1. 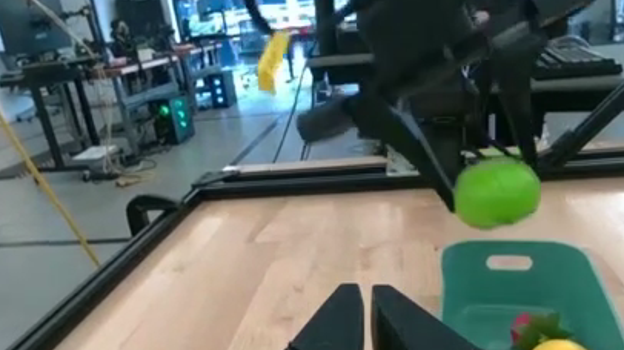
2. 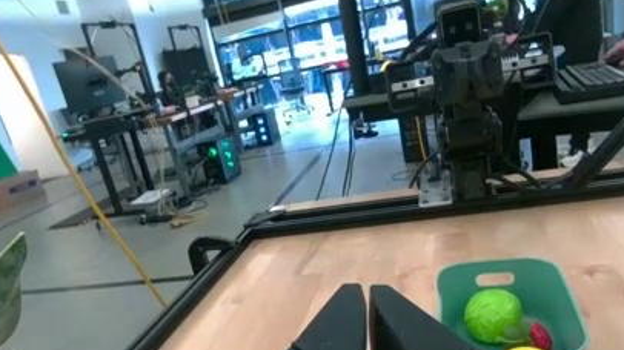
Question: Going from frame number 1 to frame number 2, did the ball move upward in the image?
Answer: no

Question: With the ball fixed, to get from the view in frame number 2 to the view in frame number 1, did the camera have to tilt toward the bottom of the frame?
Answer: yes

